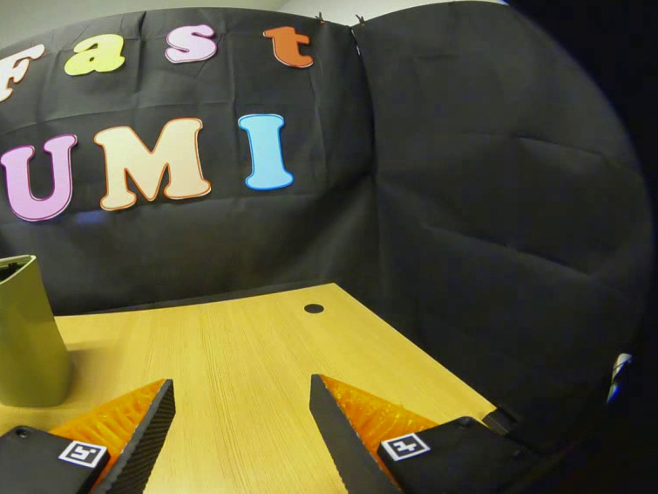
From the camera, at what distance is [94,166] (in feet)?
2.020

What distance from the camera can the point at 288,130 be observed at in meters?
0.911

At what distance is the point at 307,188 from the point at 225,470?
91.4 centimetres

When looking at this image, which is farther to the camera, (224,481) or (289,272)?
(289,272)

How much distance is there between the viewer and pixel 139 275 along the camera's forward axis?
0.735m

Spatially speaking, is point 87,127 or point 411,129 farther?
point 411,129

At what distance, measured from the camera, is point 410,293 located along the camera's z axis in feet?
3.341

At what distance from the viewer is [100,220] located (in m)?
0.650

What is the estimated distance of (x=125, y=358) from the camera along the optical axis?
45.2 centimetres

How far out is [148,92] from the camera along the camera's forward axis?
663 millimetres

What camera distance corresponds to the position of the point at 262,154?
880 millimetres

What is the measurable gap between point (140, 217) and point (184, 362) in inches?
20.48

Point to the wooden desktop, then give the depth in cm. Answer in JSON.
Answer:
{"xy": [247, 372], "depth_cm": 48.3}

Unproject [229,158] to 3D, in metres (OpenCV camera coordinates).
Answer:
(-0.289, -0.324, 0.828)

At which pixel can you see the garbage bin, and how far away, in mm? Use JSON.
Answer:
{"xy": [2, 334], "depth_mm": 176}

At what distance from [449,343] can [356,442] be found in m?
0.917

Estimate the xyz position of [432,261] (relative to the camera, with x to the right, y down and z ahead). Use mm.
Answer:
(354, 42, 919)

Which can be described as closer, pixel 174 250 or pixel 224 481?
pixel 224 481

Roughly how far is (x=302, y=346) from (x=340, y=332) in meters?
0.106
